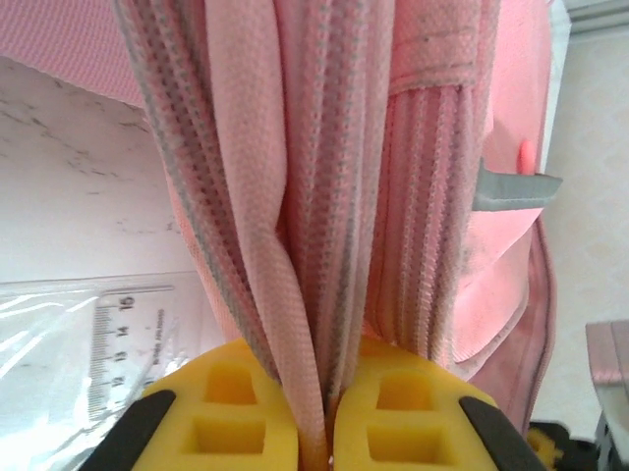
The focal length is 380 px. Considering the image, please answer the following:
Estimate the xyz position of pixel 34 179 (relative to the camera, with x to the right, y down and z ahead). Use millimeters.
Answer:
(-86, -17, 117)

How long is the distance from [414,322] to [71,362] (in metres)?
0.122

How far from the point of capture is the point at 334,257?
59 mm

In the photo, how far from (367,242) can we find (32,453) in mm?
142

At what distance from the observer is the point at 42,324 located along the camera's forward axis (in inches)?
4.90

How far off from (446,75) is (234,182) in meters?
0.039

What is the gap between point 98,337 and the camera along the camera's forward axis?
0.452 ft

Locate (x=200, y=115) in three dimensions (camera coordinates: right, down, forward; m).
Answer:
(-0.016, -0.017, 0.054)

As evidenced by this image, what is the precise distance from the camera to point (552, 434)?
18.3 centimetres

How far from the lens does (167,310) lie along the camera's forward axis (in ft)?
0.512

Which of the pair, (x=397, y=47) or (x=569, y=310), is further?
(x=569, y=310)

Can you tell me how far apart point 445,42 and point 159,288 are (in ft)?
0.441

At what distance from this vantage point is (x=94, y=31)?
117 millimetres

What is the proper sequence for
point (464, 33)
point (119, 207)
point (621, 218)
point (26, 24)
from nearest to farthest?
point (464, 33) → point (26, 24) → point (119, 207) → point (621, 218)

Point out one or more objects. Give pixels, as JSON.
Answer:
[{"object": "clear sleeve", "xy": [113, 343]}]

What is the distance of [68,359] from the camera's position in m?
0.132

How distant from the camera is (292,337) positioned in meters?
0.056

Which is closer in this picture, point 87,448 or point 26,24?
point 26,24
